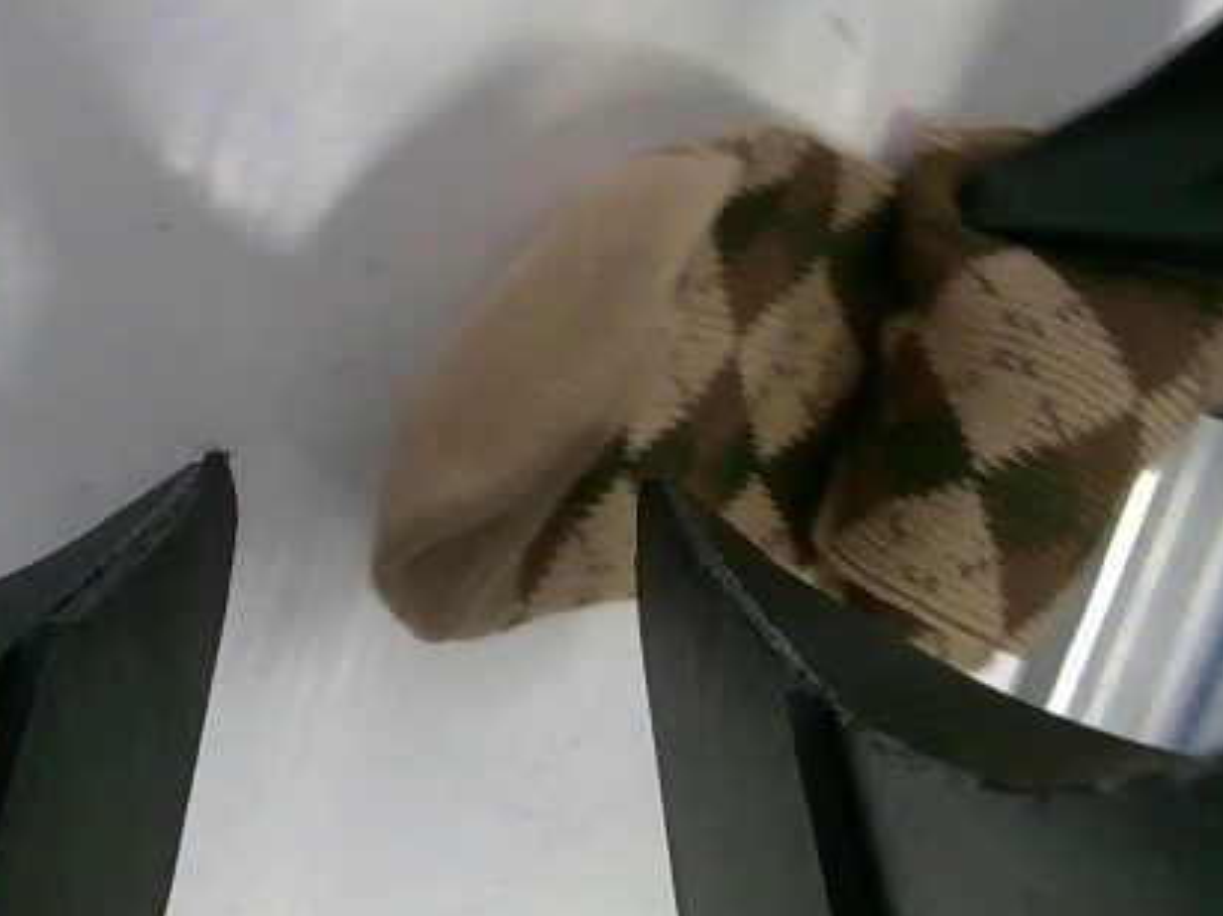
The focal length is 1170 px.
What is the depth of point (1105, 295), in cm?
16.1
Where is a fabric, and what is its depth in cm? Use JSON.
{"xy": [917, 402], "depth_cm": 17.1}
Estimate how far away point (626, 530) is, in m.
0.169
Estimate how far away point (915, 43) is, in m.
0.190
